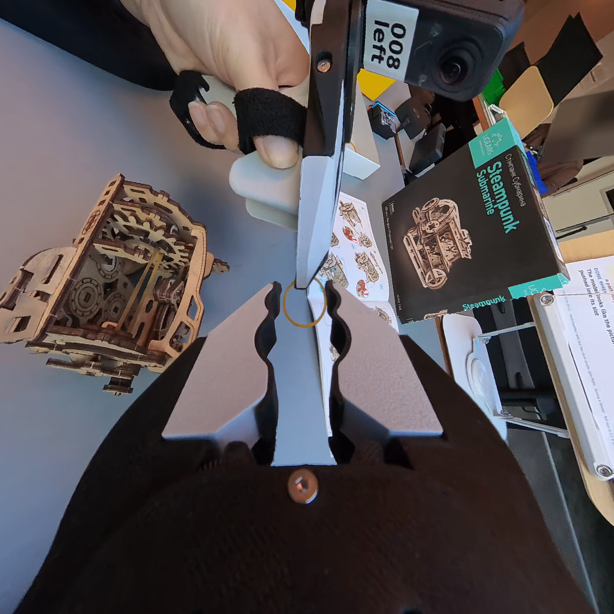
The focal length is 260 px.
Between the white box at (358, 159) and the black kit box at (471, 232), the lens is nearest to the black kit box.
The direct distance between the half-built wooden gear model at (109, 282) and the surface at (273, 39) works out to 15 centimetres.
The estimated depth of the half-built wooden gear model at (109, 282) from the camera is 13 centimetres.
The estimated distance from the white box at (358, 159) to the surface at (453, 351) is 33 centimetres.
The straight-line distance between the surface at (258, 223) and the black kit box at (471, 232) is 24 centimetres.
